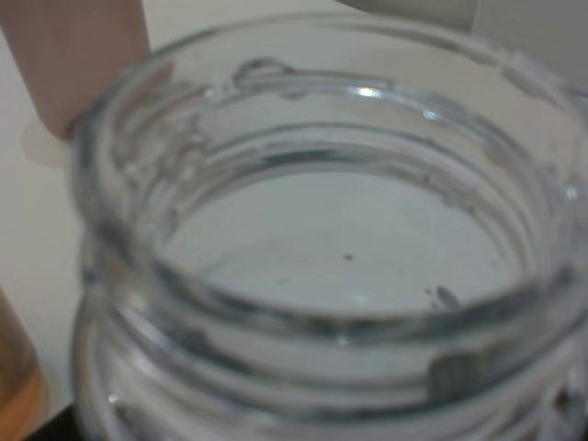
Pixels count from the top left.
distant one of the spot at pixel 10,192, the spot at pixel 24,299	the spot at pixel 10,192
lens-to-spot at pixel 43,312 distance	25.6 centimetres
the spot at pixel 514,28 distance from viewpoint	38.9 centimetres
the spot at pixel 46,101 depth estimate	30.7 centimetres
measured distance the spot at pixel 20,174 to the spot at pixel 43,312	9.5 centimetres
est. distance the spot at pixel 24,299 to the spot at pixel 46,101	11.2 centimetres
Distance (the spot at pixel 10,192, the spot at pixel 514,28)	33.6 centimetres
